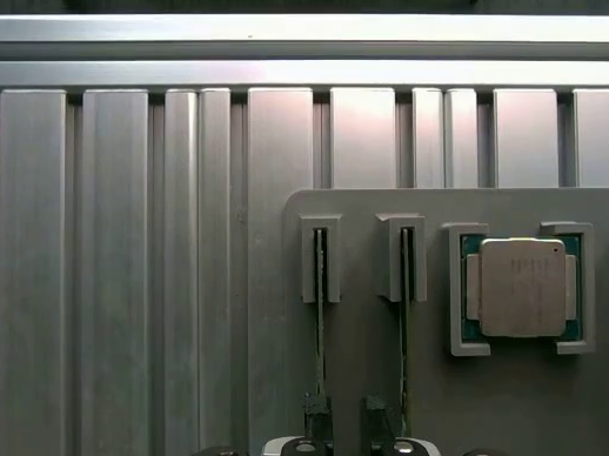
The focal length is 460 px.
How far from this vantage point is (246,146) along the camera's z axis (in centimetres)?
22.7

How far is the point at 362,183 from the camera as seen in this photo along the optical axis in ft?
0.725

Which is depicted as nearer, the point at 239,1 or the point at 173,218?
the point at 173,218

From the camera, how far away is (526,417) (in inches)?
8.18

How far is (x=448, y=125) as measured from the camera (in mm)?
224

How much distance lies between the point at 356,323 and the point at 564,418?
0.107 m

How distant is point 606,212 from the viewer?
0.213 m

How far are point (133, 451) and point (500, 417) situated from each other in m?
0.173

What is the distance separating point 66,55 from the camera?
0.753 feet

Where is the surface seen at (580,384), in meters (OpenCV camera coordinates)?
(0.129, 0.073, 0.208)

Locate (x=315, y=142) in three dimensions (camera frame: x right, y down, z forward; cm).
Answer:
(0.6, -4.2, 22.8)

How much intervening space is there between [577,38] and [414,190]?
0.115m

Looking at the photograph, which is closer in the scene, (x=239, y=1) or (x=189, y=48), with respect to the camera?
(x=189, y=48)

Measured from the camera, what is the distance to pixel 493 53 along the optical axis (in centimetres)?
22.6

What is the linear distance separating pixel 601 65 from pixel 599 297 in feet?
0.377

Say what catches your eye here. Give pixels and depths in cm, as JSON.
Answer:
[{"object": "ram", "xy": [321, 324], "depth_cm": 18.6}, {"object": "grey parts holder", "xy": [359, 219], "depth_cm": 21.5}, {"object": "cpu", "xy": [522, 289], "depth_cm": 19.7}, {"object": "slatted metal table", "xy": [112, 301], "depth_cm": 22.2}]

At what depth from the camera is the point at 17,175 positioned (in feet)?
0.740
